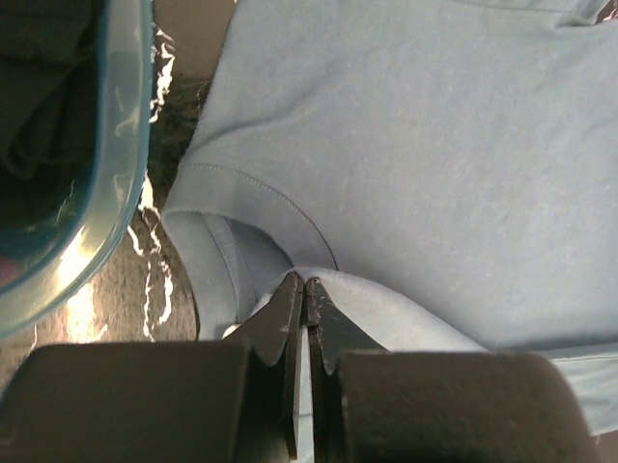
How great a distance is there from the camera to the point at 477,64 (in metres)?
0.254

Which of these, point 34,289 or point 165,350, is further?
point 34,289

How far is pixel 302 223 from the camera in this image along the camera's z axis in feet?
0.762

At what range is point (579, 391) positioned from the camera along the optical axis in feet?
1.182

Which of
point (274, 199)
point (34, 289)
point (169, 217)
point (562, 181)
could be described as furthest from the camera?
point (562, 181)

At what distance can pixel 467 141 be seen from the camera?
0.263m

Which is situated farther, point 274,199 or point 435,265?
point 435,265

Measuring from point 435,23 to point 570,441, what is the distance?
10.43 inches

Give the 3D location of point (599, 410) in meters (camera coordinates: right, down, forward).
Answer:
(0.291, 0.177, 0.376)

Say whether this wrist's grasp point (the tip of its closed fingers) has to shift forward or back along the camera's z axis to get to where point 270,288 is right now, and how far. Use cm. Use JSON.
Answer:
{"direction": "forward", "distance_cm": 7.9}

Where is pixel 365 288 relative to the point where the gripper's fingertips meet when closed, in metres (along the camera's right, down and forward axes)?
(0.033, 0.011, 0.065)

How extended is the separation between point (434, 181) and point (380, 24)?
106 mm

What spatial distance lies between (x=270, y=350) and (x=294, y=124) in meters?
0.170

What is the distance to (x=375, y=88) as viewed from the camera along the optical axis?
0.761 ft

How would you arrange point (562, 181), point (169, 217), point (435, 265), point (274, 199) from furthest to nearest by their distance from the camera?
point (562, 181) > point (435, 265) > point (274, 199) > point (169, 217)

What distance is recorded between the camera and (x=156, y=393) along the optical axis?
32 mm

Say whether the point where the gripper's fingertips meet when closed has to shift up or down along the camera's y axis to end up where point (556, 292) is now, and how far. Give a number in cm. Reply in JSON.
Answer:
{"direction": "down", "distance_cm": 3.1}

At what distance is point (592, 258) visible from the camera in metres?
0.332

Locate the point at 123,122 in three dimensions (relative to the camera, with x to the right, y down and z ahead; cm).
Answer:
(-6.2, -3.7, 12.3)

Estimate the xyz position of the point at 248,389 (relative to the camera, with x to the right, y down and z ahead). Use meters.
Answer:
(-0.006, 0.016, 0.038)

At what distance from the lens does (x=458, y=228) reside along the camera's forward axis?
0.899 ft

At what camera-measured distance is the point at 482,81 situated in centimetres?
25.8

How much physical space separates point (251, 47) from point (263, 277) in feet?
0.425

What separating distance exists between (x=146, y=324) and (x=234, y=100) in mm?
134

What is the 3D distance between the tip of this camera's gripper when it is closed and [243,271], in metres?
0.082

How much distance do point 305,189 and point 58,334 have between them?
0.156 metres
